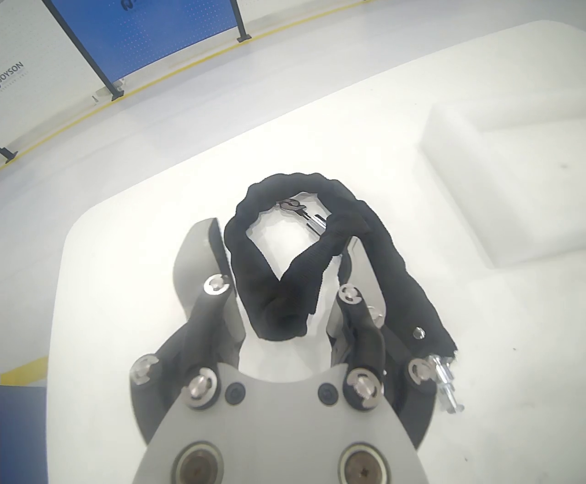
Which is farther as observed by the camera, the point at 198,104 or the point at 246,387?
the point at 198,104

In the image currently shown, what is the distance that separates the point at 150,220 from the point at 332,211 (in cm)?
21.9

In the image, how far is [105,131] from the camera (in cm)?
179.2

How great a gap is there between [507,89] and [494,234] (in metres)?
0.258

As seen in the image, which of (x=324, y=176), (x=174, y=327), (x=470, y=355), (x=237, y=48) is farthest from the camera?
(x=237, y=48)

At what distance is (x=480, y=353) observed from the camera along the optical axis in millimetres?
141

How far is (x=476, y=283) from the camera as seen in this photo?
0.163 m

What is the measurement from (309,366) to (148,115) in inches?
90.09

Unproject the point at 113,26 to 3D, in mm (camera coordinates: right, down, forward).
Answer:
(-1517, -1904, 1715)

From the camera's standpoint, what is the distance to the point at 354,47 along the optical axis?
167.2cm

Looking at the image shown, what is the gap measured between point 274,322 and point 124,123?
2.402 m

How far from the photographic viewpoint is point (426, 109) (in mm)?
266

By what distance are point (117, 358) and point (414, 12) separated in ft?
10.177

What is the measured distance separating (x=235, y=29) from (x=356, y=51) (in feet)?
4.517

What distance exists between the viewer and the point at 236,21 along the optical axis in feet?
6.773

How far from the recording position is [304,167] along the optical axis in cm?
25.8

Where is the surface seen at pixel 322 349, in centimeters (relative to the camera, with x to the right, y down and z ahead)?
(2.9, 8.1, 16.4)

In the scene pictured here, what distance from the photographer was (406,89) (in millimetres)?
294

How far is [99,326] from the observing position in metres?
0.210

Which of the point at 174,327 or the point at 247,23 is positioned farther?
the point at 247,23

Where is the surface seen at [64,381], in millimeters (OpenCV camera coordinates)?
(-210, 133, 189)

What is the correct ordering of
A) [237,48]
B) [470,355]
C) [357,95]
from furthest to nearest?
[237,48] → [357,95] → [470,355]

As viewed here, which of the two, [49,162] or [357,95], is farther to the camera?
[49,162]
